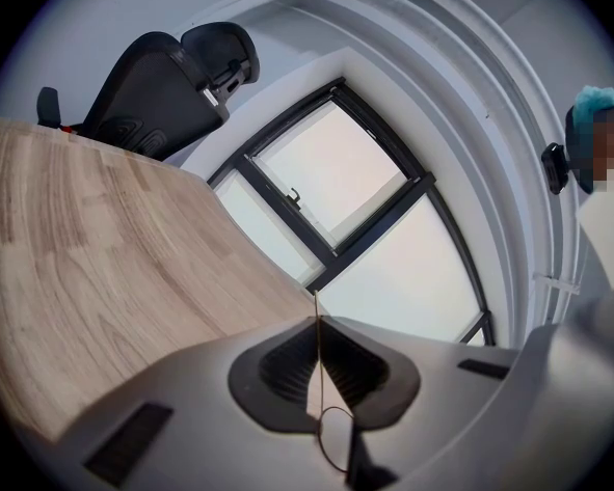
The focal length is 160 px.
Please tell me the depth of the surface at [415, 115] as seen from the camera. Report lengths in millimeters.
Approx. 585 mm.
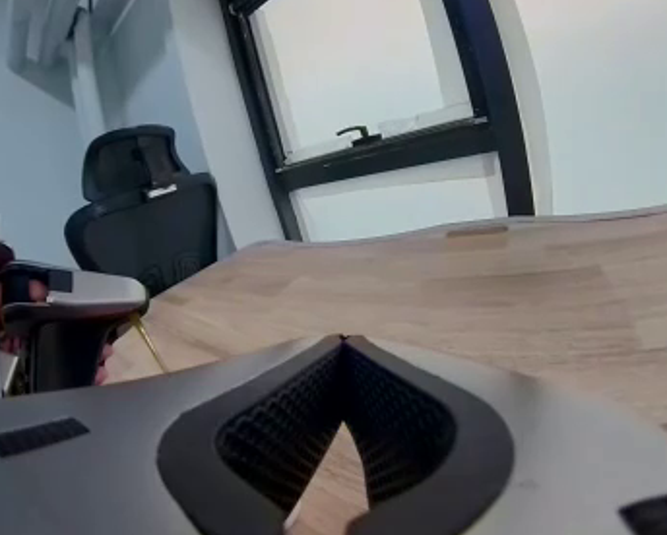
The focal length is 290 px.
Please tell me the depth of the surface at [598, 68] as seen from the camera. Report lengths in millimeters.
Approx. 468 mm.
